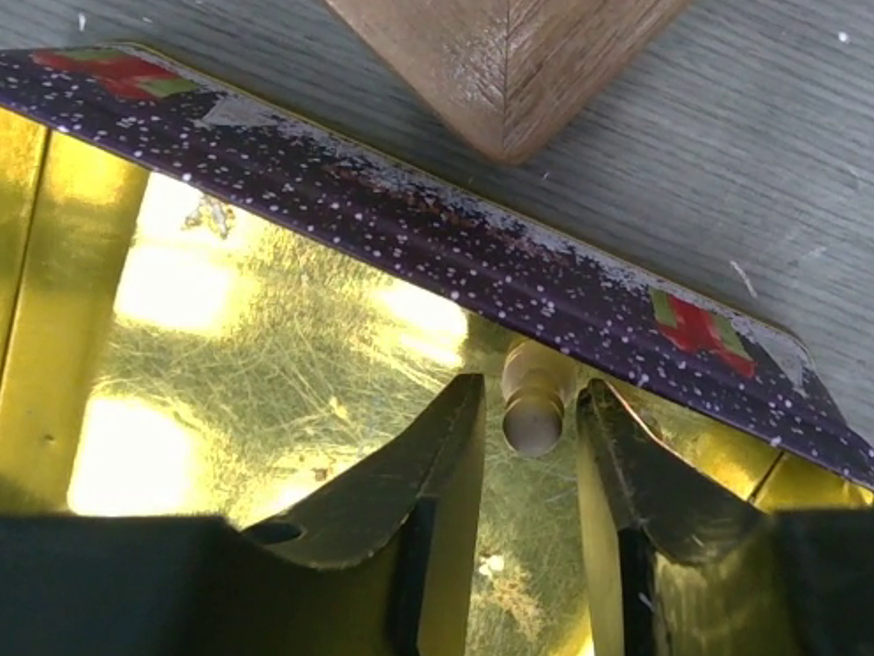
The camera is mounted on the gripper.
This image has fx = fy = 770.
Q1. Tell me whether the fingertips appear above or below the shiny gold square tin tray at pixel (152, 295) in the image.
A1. Below.

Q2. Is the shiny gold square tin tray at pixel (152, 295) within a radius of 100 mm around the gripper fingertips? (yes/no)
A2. Yes.

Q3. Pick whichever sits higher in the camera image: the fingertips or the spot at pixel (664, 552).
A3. The fingertips.

